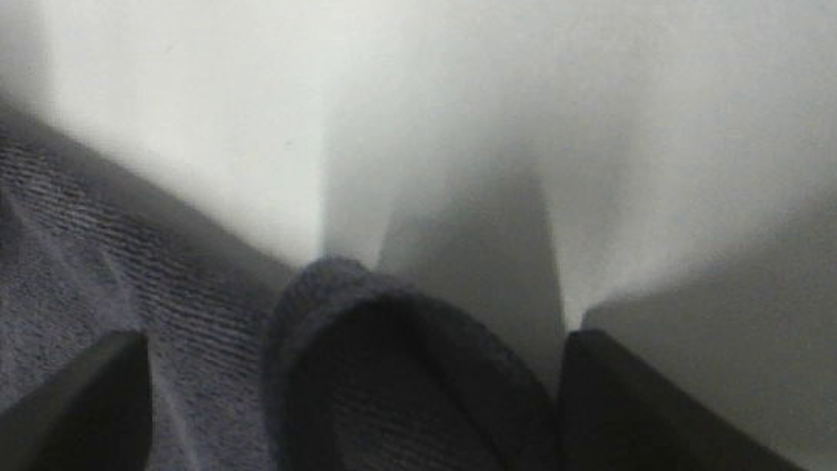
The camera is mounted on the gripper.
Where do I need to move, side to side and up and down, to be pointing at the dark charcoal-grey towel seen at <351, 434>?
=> left by 1 millimetre; down by 13 millimetres
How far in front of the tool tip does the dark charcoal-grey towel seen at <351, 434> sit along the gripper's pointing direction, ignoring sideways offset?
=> 5 millimetres
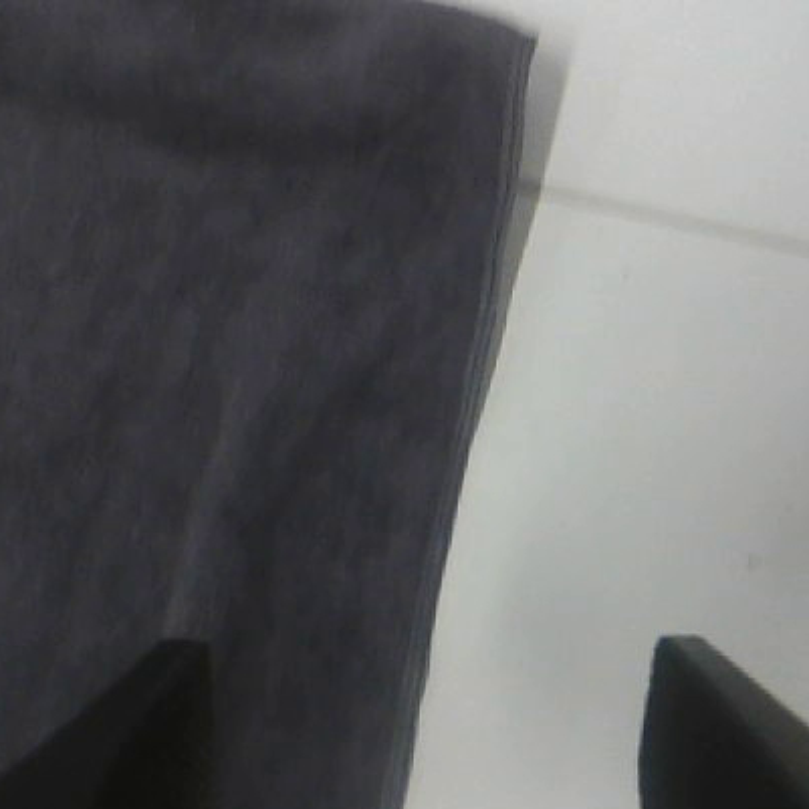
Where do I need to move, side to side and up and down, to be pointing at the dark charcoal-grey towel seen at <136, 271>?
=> left by 75 millimetres; up by 19 millimetres
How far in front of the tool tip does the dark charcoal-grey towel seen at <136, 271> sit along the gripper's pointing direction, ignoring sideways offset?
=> 175 millimetres
